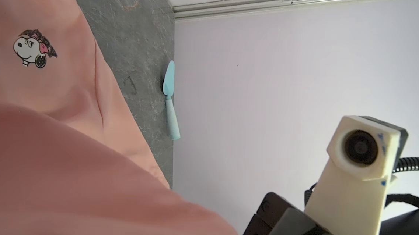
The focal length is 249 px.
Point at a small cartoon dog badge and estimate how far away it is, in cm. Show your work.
Position in the image: (35, 48)
Edges: (21, 59), (46, 38)
Size in pixels = √((46 - 21)² + (59 - 38)²) = 33 px
True size ≈ 3.4 cm
Distance from the camera = focal length · true size / size in pixels = 249 · 3.4 / 33 = 25.7 cm
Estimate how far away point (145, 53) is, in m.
0.57
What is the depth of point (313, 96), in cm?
74.8
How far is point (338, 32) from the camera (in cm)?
76.5
